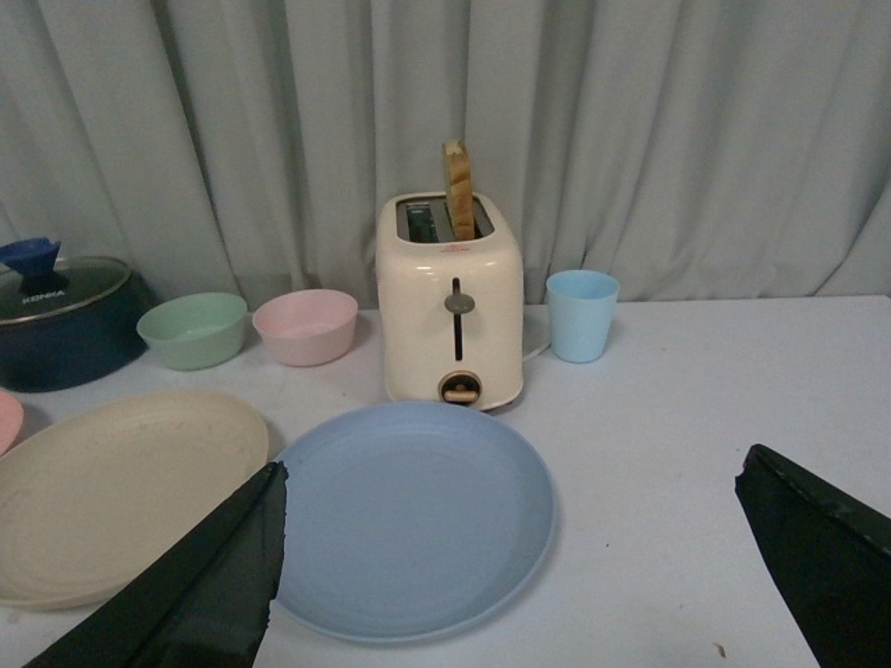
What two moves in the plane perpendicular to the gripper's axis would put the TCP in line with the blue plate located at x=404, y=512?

2 in to the left and 10 in down, then it's aligned.

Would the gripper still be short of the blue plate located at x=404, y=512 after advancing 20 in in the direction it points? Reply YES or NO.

NO

